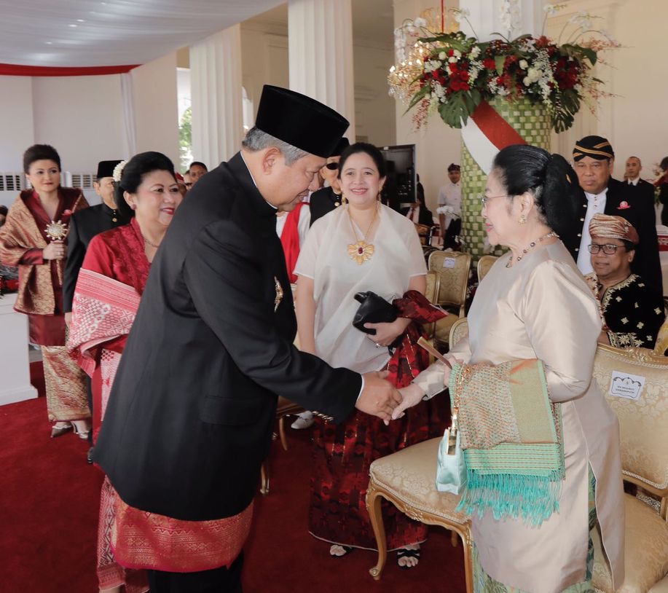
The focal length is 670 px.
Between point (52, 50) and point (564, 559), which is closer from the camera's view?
point (564, 559)

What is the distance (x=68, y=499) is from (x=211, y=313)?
7.61 feet

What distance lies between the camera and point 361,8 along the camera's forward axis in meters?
13.8

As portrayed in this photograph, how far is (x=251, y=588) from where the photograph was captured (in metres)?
2.61

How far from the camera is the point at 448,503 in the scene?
2.29 meters

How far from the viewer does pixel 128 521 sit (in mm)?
1869

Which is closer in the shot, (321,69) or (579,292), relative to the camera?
(579,292)

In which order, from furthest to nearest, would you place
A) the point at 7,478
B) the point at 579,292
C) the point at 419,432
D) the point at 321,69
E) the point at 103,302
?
the point at 321,69 → the point at 7,478 → the point at 419,432 → the point at 103,302 → the point at 579,292

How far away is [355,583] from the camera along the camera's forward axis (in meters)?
2.63

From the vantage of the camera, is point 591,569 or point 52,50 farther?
point 52,50

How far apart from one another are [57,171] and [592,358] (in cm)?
380

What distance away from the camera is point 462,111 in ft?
13.6

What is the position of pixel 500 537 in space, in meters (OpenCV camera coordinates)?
(0.43, 0.61, 1.71)

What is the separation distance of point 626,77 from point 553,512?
11172 millimetres

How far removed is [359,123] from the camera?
16.8 meters

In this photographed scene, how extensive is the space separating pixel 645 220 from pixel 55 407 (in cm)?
375

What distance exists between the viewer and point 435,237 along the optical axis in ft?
28.9

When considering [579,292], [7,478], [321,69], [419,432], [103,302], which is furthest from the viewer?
[321,69]

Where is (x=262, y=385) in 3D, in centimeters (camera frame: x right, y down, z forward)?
(-18, 22, 169)

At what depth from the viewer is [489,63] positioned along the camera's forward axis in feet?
13.3

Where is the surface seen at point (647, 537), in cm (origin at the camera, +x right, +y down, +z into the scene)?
(91, 70, 194)

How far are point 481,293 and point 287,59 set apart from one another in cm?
1448

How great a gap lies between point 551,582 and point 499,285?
2.41ft
